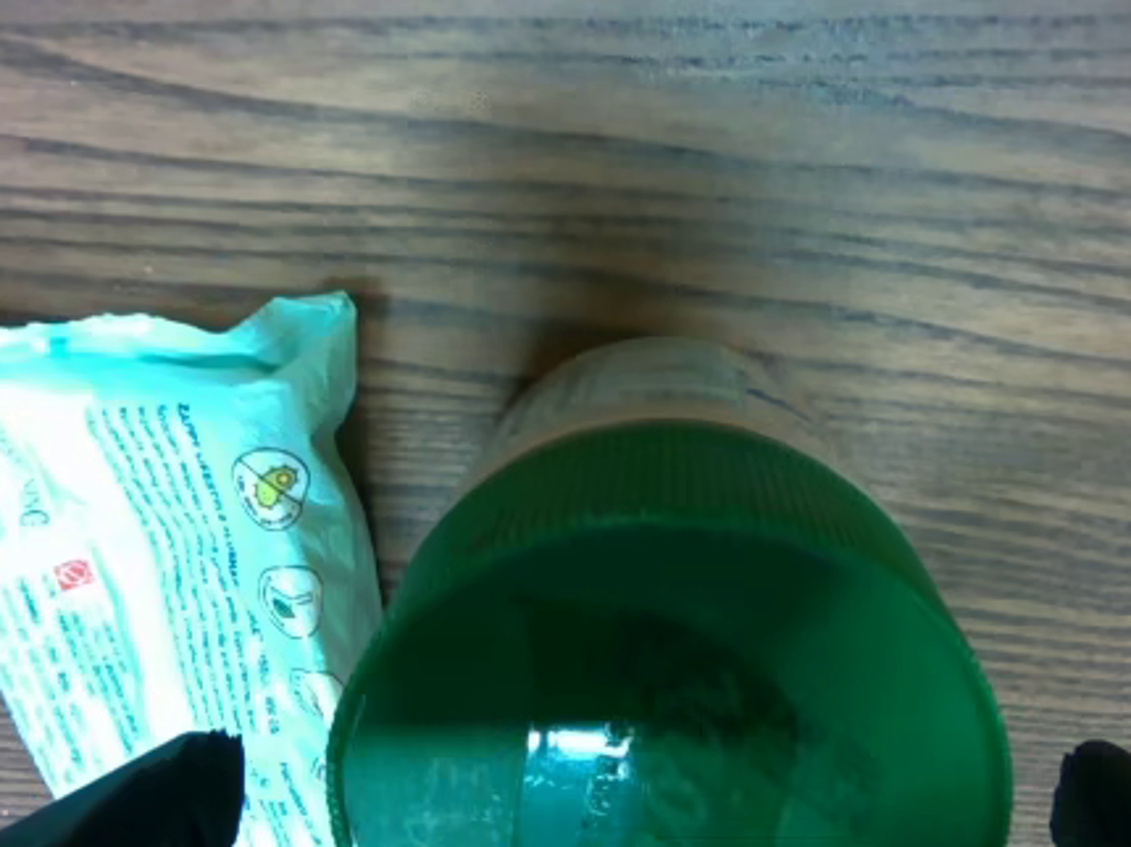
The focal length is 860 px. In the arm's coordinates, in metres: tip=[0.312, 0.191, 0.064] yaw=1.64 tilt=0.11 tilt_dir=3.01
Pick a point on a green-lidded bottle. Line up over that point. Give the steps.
Green-lidded bottle: at (669, 750)
Going straight down, the gripper lands at: (646, 538)
Error right in the image ≈ 0.002 m
Error up in the image ≈ 0.013 m (measured parallel to the ground, though from here the point appears below the landing spot)
Image right, in the arm's axes = (cos(yaw), sin(yaw)) = (cos(1.64), sin(1.64)) = (-0.069, 0.998)
Image up, in the arm's axes = (-sin(yaw), cos(yaw)) = (-0.998, -0.069)
Move = error right × image right + error up × image up = 0.002 × (-0.069, 0.998) + 0.013 × (-0.998, -0.069) = (-0.013, 0.001) m
Goal = tip + move = (0.312, 0.191) + (-0.013, 0.001) = (0.299, 0.192) m
Distance to move = √((-0.013)² + 0.001²) = 0.013 m
Lined up before the move (within 0.02 m)? 0.013 < 0.02, so yes
